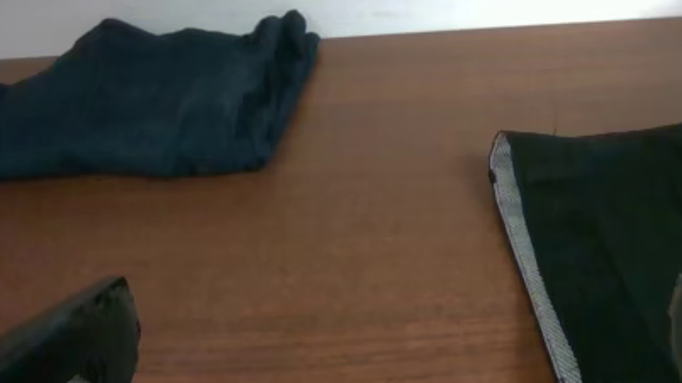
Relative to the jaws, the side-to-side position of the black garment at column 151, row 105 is 22.3 cm left.
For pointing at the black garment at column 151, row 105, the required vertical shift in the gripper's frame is down.
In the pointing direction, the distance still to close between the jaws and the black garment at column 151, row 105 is 35.9 cm.
